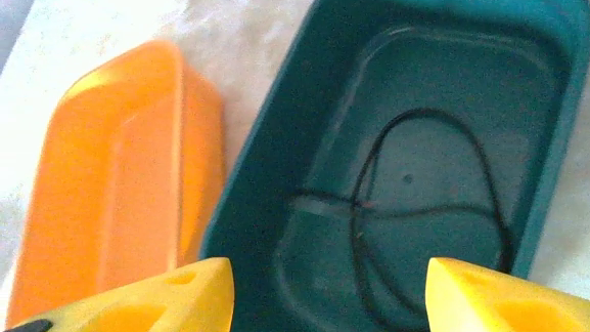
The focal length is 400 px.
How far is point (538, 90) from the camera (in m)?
0.240
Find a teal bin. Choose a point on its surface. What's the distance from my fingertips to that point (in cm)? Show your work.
Where the fingertips would meet: pixel (330, 278), depth ≈ 9.3 cm
Teal bin: pixel (405, 144), depth ≈ 26.7 cm
Forward = object depth − fingertip depth = 26.7 − 9.3 = 17.4 cm
Right of the fingertips ≈ 5.1 cm
Down from the fingertips ≈ -2.3 cm
Straight-line distance = √(forward² + right² + down²) = √(17.4² + 5.1² + (-2.3)²) = 18.3 cm
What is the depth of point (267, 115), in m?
0.250
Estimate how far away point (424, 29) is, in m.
0.286
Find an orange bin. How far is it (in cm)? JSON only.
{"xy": [130, 175], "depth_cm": 37.9}
